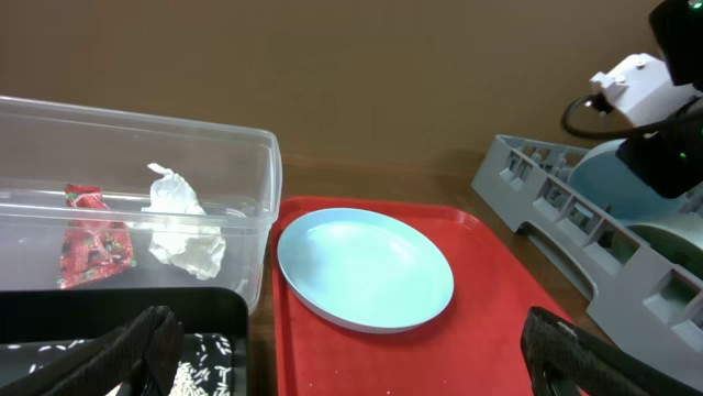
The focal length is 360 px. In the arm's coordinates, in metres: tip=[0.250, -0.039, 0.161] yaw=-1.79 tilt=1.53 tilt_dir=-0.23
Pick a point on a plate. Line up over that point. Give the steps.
Plate: pixel (367, 271)
Going straight down, the gripper lands: below the picture
Error right in the picture ≈ 0.053 m
Error up in the picture ≈ 0.232 m
Picture right, in the arm's axes = (cos(yaw), sin(yaw)) = (cos(-1.79), sin(-1.79)) = (-0.217, -0.976)
Picture up, in the arm's axes = (-sin(yaw), cos(yaw)) = (0.976, -0.217)
Move = error right × picture right + error up × picture up = 0.053 × (-0.217, -0.976) + 0.232 × (0.976, -0.217) = (0.215, -0.102) m
New position = tip + move = (0.250, -0.039) + (0.215, -0.102) = (0.465, -0.141) m
Distance to move = √(0.215² + (-0.102)²) = 0.238 m
Lined up before the move (within 0.02 m)? 0.238 ≥ 0.02, so no
